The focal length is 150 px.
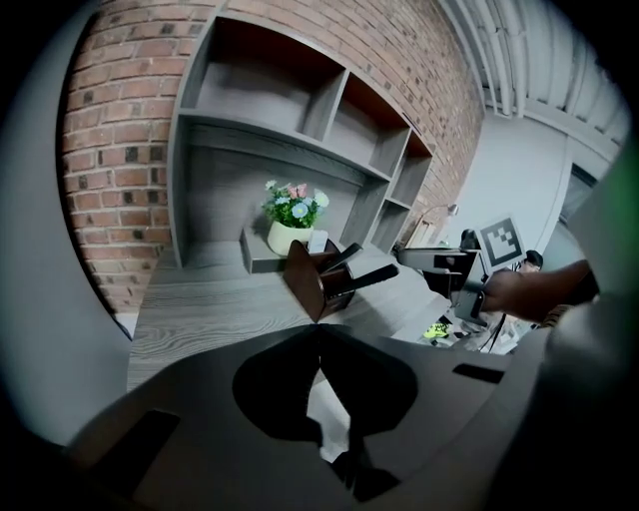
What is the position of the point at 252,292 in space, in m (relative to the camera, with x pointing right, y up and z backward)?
(-0.150, -0.090, -0.322)

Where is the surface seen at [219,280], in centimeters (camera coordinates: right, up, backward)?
(-23.2, -6.5, -31.4)

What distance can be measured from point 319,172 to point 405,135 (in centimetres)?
34.4

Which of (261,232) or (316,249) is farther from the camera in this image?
(261,232)

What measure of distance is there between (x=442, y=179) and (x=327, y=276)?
135.0 cm

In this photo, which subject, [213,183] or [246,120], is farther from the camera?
[213,183]

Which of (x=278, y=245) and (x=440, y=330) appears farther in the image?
(x=440, y=330)

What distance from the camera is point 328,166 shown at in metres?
0.468

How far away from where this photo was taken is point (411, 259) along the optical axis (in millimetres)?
215

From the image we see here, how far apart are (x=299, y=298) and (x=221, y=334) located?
179 mm

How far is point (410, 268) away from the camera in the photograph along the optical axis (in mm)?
730

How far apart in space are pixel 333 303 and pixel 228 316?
8.41 inches

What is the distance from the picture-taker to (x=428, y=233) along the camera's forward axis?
92.5cm

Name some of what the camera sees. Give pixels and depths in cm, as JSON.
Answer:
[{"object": "slim black remote control", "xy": [378, 272], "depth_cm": 26.7}]

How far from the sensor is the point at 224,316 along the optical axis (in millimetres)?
248

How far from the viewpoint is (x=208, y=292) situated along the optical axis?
276 millimetres

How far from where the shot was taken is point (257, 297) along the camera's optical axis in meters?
0.314

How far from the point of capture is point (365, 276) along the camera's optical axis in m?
0.282
